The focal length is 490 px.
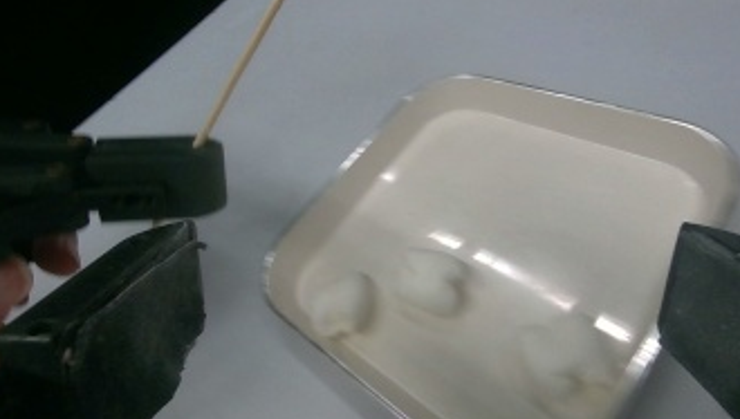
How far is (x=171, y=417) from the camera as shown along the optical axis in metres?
0.214

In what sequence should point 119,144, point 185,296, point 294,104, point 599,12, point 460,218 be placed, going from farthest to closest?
1. point 294,104
2. point 599,12
3. point 460,218
4. point 119,144
5. point 185,296

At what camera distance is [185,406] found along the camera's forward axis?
21.4 cm

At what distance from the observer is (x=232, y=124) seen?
33.8 cm

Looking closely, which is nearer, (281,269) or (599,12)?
(281,269)

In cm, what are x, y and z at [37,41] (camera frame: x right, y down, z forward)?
(-45.0, -22.7, 66.6)

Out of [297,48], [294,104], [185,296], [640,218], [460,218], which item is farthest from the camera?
[297,48]

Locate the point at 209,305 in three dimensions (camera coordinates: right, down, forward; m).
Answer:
(-0.080, 0.048, 0.245)

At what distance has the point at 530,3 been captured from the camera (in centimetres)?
29.7

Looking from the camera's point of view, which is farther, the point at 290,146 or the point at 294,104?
the point at 294,104

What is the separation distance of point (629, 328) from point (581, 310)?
0.053 ft

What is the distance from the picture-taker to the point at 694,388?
0.487 feet

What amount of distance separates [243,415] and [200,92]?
0.869ft

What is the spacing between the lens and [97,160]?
0.499ft

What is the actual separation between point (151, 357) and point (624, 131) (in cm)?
19.7

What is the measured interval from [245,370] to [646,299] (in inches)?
6.43

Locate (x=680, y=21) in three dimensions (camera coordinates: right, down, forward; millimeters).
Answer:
(158, -96, 243)

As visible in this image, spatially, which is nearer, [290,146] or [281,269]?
[281,269]

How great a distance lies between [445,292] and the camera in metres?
0.190

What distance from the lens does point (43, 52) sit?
0.675 meters

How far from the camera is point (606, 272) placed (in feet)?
0.587

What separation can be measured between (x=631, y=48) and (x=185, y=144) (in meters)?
0.219

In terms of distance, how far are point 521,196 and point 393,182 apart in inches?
2.53
